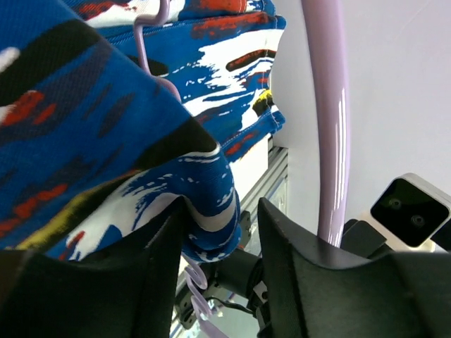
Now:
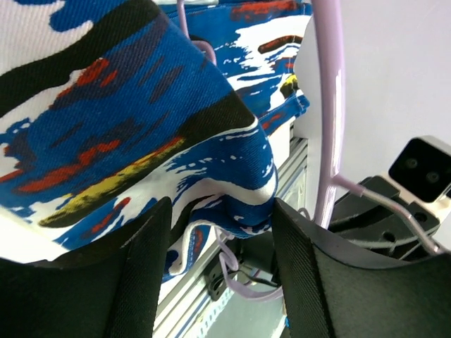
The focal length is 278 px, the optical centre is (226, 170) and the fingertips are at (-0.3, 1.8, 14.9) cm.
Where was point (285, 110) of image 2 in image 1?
[258, 128]
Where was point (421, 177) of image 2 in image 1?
[406, 220]
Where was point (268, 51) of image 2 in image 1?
[237, 68]
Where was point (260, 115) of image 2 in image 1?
[230, 136]
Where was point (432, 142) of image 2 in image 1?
[416, 183]
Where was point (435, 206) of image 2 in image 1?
[419, 248]
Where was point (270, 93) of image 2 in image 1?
[241, 112]
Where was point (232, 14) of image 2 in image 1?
[194, 32]
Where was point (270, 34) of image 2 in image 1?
[240, 49]
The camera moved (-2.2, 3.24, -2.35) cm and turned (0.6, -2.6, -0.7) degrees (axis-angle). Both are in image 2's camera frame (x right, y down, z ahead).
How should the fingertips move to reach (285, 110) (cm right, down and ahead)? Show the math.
In image 1: (258, 128)
Lens distortion: small
With the camera's turn undone = (258, 128) rotated by (-0.6, 2.6, 0.7) degrees = (271, 131)
Shift in y = 131 − 110 = 21 px
Pixels from centre = 131 − 170 = -39 px
Depth = (focal length × move down − pixels from centre × move ahead) / shift = (278 × 3.24 − (-39) × (-2.35)) / 21 = (900.72 − 91.65) / 21 = 809.07 / 21 = 38.5 cm
Right of the camera = (x − centre x) × depth / focal length = (285 − 226) × 38.5 / 278 = 8.2 cm
Down from the camera = (y − centre y) × depth / focal length = (110 − 170) × 38.5 / 278 = -8.3 cm
From the fingertips = (right, down, depth) − fingertips = (8.2, -8.3, 38.5) − (-0.3, 1.8, 14.9) = (8.5, -10.1, 23.6) cm
Is that point where the fingertips would close? no
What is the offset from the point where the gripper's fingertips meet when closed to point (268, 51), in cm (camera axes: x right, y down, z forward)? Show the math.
In image 1: (237, 68)
Lens distortion: small
With the camera's turn undone = (237, 68) rotated by (-0.6, 2.6, 0.7) degrees = (251, 71)
Shift in y = 71 − 51 = 20 px
Pixels from centre = 71 − 170 = -99 px
Depth = (focal length × move down − pixels from centre × move ahead) / shift = (278 × 3.24 − (-99) × (-2.35)) / 20 = (900.72 − 232.65) / 20 = 668.07 / 20 = 33.4 cm
Right of the camera = (x − centre x) × depth / focal length = (268 − 226) × 33.4 / 278 = 5.0 cm
Down from the camera = (y − centre y) × depth / focal length = (51 − 170) × 33.4 / 278 = -14.3 cm
From the fingertips = (right, down, depth) − fingertips = (5.0, -14.3, 33.4) − (-0.3, 1.8, 14.9) = (5.3, -16.1, 18.5) cm
Is that point where the fingertips would close? no
